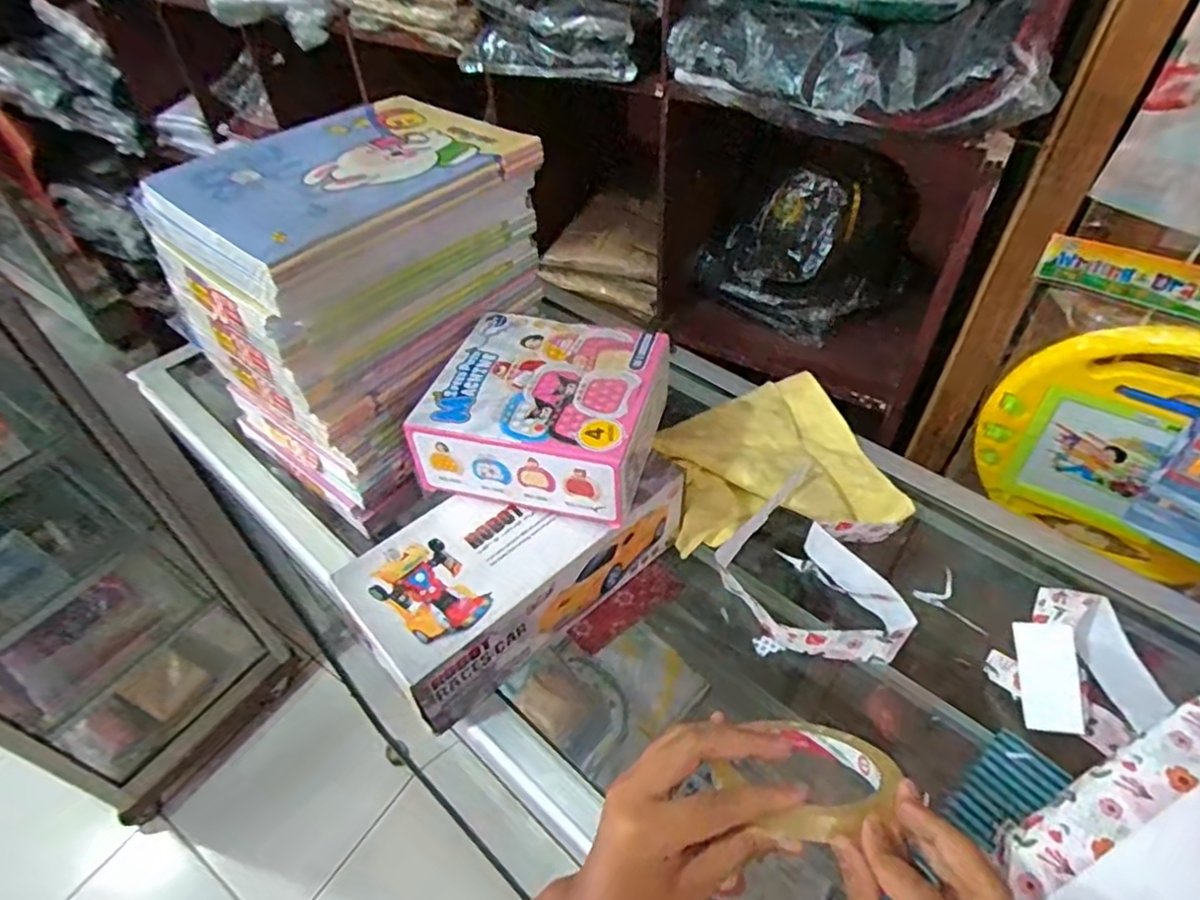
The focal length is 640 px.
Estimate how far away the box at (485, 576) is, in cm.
43.3
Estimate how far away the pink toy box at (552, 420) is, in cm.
44.0
